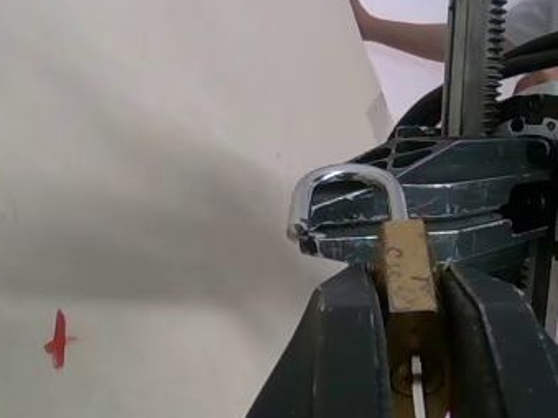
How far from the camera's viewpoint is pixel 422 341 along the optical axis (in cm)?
8.8

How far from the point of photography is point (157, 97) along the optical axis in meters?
0.26

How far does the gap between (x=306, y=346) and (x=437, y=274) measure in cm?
2.7

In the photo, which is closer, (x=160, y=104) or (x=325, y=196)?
(x=325, y=196)

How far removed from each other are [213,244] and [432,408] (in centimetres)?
18.0

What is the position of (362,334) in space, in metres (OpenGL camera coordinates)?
(0.010, -0.014, -0.073)

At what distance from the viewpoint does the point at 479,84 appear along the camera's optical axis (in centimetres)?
16.5

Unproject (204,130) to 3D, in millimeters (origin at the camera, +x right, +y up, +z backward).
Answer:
(-31, 34, -291)

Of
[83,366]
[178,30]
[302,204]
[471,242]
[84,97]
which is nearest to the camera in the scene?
[302,204]

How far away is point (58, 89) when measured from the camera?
20.8 centimetres

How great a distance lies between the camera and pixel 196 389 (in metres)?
0.22

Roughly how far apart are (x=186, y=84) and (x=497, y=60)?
156 millimetres

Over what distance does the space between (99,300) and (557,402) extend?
0.15 m

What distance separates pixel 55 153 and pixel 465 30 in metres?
0.12

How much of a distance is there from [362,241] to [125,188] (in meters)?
0.13

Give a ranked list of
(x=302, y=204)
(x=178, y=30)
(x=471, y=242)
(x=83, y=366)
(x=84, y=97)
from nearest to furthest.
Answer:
1. (x=302, y=204)
2. (x=471, y=242)
3. (x=83, y=366)
4. (x=84, y=97)
5. (x=178, y=30)

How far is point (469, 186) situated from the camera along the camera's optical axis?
13.8 centimetres

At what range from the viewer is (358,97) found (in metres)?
0.61

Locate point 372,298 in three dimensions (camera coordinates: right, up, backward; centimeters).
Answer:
(1.2, -1.1, -8.1)

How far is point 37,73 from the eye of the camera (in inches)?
7.90

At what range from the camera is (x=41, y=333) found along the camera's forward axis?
168 millimetres

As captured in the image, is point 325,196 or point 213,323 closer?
point 325,196
